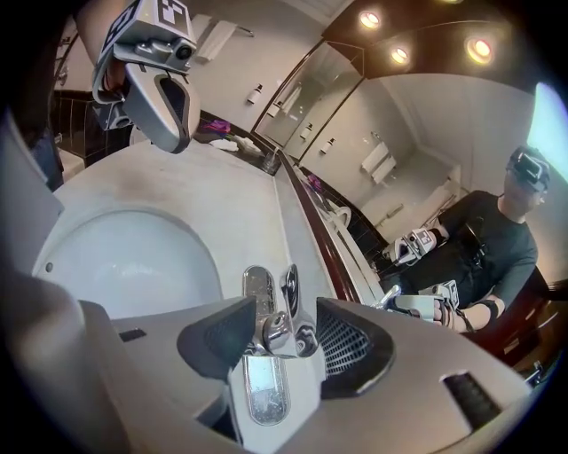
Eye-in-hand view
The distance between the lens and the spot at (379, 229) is 146 centimeters.
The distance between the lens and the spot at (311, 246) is 29 centimeters.
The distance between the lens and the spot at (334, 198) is 159 centimeters.
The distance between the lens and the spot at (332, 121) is 103 centimeters.
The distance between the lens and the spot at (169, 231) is 21 centimeters.
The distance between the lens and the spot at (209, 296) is 18 centimeters.
